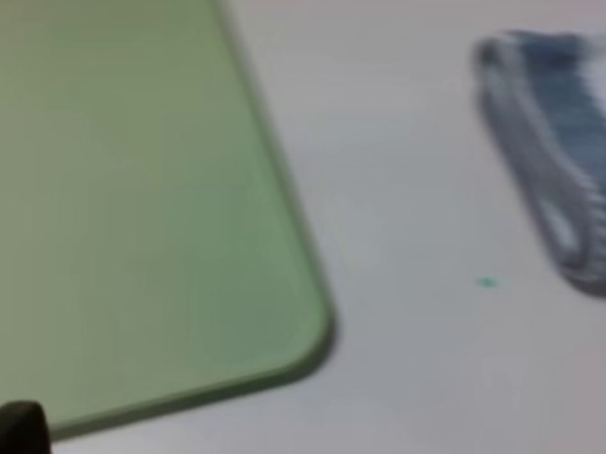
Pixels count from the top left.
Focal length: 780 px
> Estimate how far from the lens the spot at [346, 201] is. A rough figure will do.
~45 cm
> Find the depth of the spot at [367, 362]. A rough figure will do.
~39 cm
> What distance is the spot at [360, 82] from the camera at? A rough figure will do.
~51 cm
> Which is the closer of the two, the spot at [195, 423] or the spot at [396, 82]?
The spot at [195, 423]
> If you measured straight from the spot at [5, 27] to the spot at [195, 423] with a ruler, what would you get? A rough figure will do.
~32 cm
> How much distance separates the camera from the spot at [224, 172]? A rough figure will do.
~46 cm
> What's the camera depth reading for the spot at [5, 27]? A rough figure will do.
~54 cm
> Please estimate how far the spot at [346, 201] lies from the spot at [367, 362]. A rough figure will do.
~10 cm
